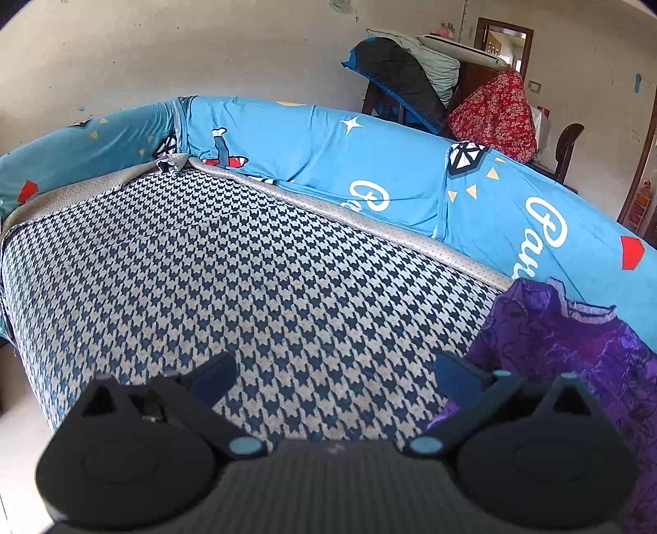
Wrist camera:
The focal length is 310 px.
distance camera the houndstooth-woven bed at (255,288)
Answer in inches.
Depth: 14 in.

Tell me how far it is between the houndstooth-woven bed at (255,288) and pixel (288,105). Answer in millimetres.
They're about 410 mm apart.

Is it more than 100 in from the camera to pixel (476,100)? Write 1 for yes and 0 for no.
0

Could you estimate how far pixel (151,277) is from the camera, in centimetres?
I'd say 35 cm.

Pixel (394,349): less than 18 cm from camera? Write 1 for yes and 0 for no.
0

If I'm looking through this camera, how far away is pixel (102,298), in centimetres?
Close to 31 cm.

